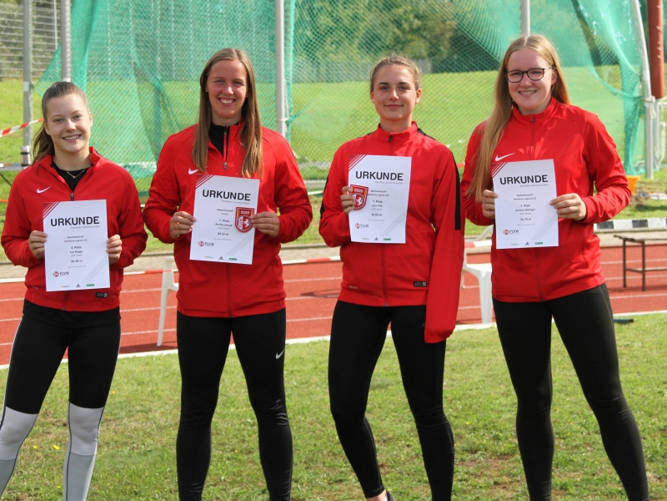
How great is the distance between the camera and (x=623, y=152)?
57.8 ft

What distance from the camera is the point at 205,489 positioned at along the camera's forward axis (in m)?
4.55

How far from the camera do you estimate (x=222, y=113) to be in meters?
3.88

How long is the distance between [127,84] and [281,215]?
33.0ft

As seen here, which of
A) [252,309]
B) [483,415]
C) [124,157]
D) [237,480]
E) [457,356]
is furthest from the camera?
[124,157]

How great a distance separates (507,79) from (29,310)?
231cm

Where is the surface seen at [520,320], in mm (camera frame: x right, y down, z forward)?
(788, 293, 3692)

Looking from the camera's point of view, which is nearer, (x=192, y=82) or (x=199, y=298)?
(x=199, y=298)

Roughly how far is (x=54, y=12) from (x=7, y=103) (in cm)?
1062

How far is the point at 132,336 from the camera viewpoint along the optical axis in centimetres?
881

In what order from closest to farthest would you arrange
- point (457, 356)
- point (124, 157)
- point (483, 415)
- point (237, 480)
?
1. point (237, 480)
2. point (483, 415)
3. point (457, 356)
4. point (124, 157)

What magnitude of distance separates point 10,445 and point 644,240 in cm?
841

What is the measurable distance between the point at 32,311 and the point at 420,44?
38.9 ft

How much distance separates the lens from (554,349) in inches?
287

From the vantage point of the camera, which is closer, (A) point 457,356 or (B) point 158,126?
(A) point 457,356

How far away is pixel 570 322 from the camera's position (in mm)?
3640

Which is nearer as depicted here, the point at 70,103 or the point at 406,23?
the point at 70,103

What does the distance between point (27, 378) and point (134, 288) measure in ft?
24.9

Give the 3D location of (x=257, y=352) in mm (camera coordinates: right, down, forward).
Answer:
(-334, 447, 3826)

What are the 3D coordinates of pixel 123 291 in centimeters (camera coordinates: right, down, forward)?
(-264, 52, 1101)

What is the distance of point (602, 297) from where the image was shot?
11.9 ft

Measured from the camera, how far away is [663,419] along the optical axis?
5.28 metres

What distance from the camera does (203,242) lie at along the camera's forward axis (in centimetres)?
381
